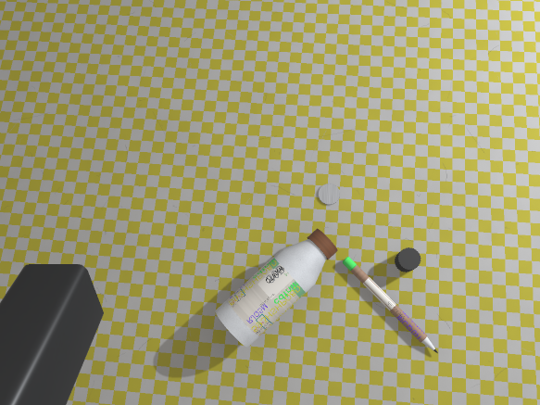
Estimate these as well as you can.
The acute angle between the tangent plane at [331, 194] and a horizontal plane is 0°.
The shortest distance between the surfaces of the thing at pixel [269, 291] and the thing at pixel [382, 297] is 0.014 m.
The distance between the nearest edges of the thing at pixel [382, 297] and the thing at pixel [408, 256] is 0.027 m.
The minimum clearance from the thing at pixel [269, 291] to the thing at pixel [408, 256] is 0.059 m.
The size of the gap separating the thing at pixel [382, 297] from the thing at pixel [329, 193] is 0.058 m.
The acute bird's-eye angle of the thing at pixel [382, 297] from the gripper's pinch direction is 47°.
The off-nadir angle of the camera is 16°.
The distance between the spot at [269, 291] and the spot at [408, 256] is 0.140 m.
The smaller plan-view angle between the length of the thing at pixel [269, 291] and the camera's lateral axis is 42°.
